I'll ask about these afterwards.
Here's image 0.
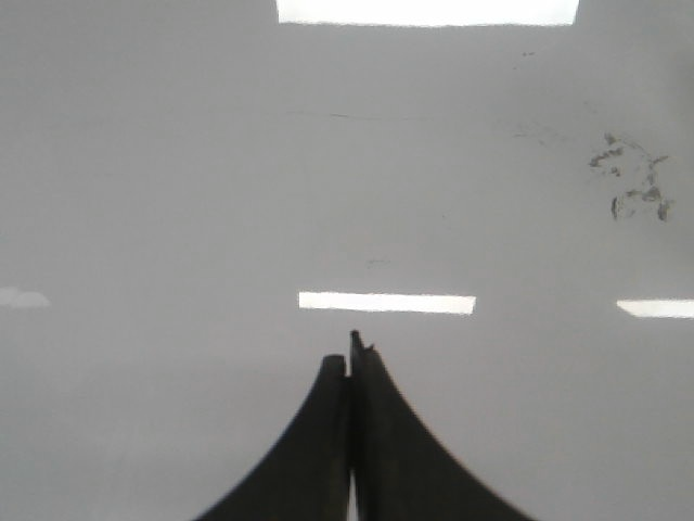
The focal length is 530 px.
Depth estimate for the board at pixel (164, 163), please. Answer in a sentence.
In this image, the depth of the board at pixel (164, 163) is roughly 35.6 cm.
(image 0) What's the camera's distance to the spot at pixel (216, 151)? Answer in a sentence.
The camera sees the spot at pixel (216, 151) at a depth of 35.7 cm.
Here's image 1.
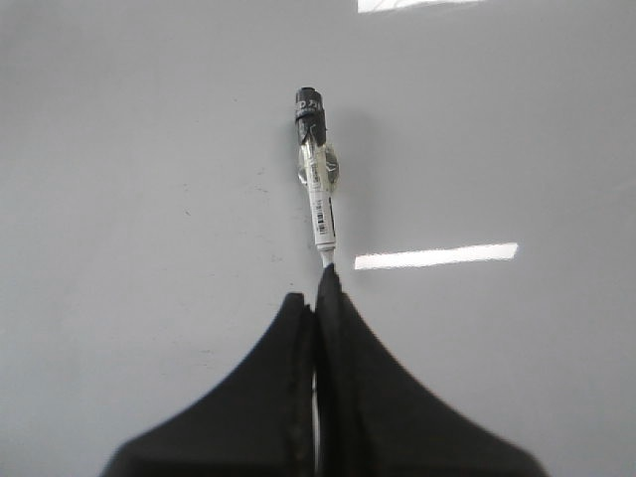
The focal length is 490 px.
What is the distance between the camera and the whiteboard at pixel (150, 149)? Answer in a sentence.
The scene depth at the whiteboard at pixel (150, 149) is 36.5 cm.
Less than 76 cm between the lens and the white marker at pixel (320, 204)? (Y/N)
Y
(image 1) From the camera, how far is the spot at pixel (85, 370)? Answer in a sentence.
The camera is separated from the spot at pixel (85, 370) by 33.9 cm.
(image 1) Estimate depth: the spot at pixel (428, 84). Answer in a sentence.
Along the camera's viewing axis, the spot at pixel (428, 84) is 37.9 cm out.
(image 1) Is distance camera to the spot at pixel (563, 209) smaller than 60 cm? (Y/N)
Y
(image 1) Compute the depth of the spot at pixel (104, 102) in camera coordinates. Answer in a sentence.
The camera is separated from the spot at pixel (104, 102) by 37.0 cm.
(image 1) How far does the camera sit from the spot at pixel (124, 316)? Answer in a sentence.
Seen from the camera, the spot at pixel (124, 316) lies at a depth of 34.5 cm.
